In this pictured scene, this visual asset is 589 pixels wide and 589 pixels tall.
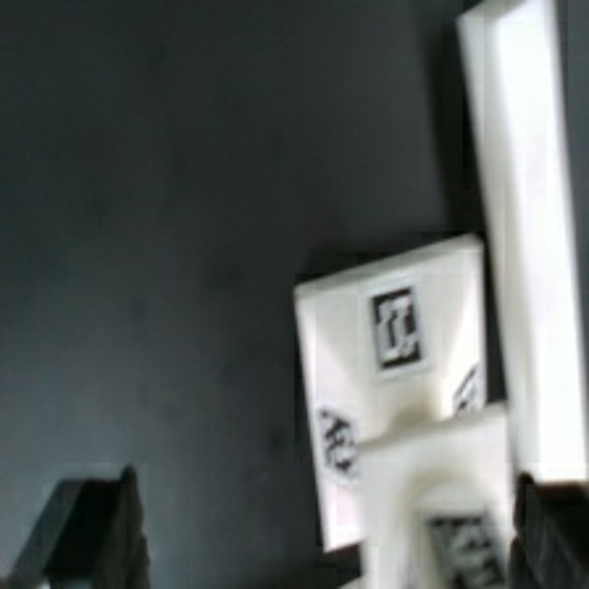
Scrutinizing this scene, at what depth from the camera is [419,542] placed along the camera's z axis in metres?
0.138

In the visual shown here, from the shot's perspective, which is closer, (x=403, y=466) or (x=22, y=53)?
(x=403, y=466)

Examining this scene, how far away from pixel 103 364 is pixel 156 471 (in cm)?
4.2

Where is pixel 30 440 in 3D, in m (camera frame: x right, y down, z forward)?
(-0.137, 0.043, 0.212)

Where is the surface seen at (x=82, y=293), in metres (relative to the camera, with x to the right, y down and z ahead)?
(-0.102, 0.001, 0.197)

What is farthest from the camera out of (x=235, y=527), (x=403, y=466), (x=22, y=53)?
(x=235, y=527)

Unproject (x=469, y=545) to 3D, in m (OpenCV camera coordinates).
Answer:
(0.054, 0.045, 0.131)

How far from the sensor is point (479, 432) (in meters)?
0.149

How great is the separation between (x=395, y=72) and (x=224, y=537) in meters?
0.162

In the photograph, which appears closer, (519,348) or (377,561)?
(377,561)

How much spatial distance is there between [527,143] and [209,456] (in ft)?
0.551

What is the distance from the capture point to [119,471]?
0.218 meters

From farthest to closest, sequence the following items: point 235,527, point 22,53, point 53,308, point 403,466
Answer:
point 235,527
point 53,308
point 22,53
point 403,466

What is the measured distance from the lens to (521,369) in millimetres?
193

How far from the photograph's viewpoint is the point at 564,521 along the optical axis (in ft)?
0.238

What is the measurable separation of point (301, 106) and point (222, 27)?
0.038 meters

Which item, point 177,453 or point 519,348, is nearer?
point 519,348

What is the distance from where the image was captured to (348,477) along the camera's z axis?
0.202 metres

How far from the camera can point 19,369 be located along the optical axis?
0.203 metres

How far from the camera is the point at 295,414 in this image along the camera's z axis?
216 mm

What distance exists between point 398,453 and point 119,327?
13.5 centimetres

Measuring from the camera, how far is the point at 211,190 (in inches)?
7.44

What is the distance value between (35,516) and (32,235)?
0.297 ft
